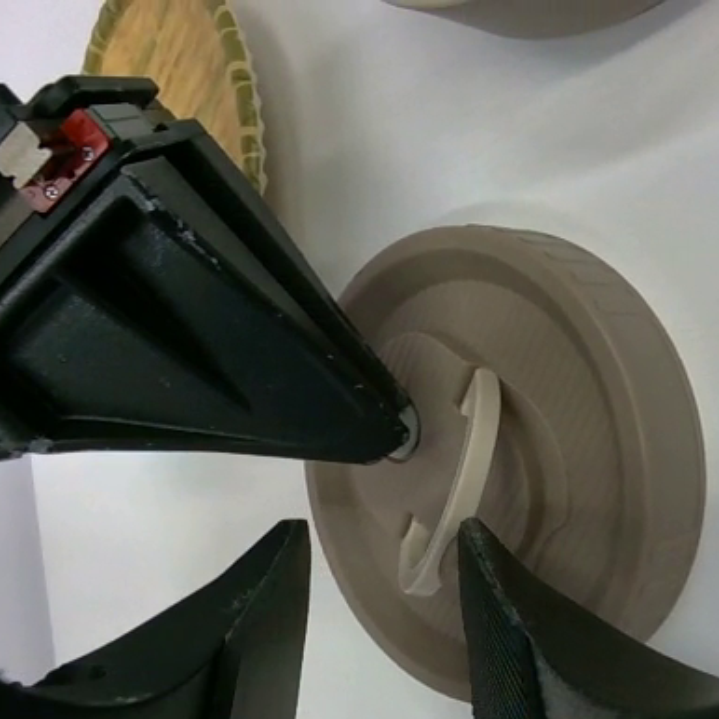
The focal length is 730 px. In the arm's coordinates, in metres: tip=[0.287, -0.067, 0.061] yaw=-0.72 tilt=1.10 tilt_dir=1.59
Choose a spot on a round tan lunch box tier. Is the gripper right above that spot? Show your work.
Round tan lunch box tier: pixel (596, 485)
Spot straight below the gripper: (459, 524)
Gap right in the picture ~ 0.026 m
Gap up in the picture ~ 0.011 m
Picture right, in the arm's axes = (cos(yaw), sin(yaw)) = (cos(-0.72), sin(-0.72)) = (0.752, -0.659)
Picture up, in the arm's axes = (-sin(yaw), cos(yaw)) = (0.659, 0.752)
Move = gap right * picture right + gap up * picture up = 0.026 * (0.752, -0.659) + 0.011 * (0.659, 0.752) = (0.027, -0.009) m
Goal = tip + move = (0.287, -0.067) + (0.027, -0.009) = (0.314, -0.076) m
Distance to move = sqrt(0.027**2 + (-0.009)**2) = 0.028 m
Lined up (within 0.02 m)? 0.028 >= 0.02, so no
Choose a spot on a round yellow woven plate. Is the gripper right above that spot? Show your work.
Round yellow woven plate: pixel (183, 45)
Spot straight below the gripper: (459, 524)
Gap right in the picture ~ -0.155 m
Gap up in the picture ~ 0.148 m
Picture right, in the arm's axes = (cos(yaw), sin(yaw)) = (cos(-0.72), sin(-0.72)) = (0.752, -0.659)
Picture up, in the arm's axes = (-sin(yaw), cos(yaw)) = (0.659, 0.752)
Move = gap right * picture right + gap up * picture up = -0.155 * (0.752, -0.659) + 0.148 * (0.659, 0.752) = (-0.019, 0.213) m
Goal = tip + move = (0.287, -0.067) + (-0.019, 0.213) = (0.268, 0.146) m
Distance to move = sqrt((-0.019)**2 + 0.213**2) = 0.214 m
Lined up (within 0.02 m)? 0.214 >= 0.02, so no
